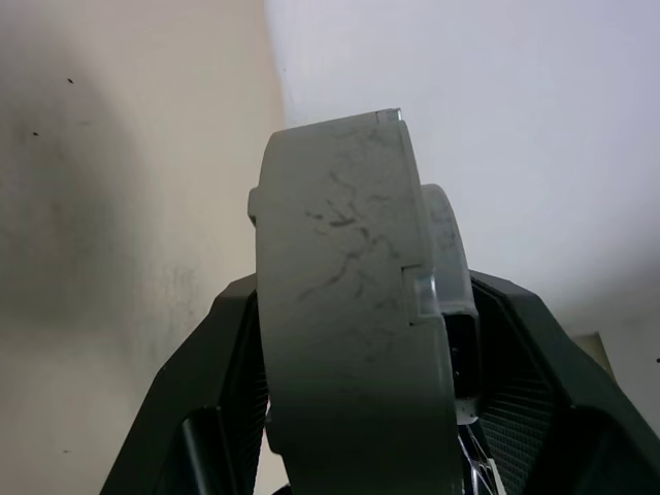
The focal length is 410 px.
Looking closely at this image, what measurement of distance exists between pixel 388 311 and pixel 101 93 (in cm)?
16.8

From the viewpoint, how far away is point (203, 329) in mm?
72

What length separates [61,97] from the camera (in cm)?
14.4

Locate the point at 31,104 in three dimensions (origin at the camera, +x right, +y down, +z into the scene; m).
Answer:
(-0.096, -0.047, 0.129)

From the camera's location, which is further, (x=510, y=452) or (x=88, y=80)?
(x=88, y=80)

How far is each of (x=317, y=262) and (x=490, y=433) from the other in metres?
0.047

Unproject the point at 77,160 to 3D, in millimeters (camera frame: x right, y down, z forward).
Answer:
(-94, -34, 150)

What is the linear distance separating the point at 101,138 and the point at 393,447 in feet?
0.545

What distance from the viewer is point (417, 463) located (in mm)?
62

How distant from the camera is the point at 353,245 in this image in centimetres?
6.7

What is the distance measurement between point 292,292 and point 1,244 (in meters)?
0.098

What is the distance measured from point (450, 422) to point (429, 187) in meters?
0.048

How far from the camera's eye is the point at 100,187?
6.41 inches

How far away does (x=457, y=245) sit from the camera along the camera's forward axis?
0.077 m

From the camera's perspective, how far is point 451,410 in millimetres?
61

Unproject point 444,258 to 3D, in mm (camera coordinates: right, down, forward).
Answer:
(22, 2, 76)

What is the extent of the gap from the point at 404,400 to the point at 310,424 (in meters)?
0.015

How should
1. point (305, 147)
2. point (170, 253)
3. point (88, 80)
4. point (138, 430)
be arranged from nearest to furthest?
1. point (138, 430)
2. point (305, 147)
3. point (88, 80)
4. point (170, 253)

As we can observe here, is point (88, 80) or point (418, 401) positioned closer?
point (418, 401)

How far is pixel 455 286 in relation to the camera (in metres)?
0.072

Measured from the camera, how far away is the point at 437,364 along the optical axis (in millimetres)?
61

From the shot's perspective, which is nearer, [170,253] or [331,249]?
[331,249]

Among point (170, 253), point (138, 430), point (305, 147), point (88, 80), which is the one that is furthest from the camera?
point (170, 253)
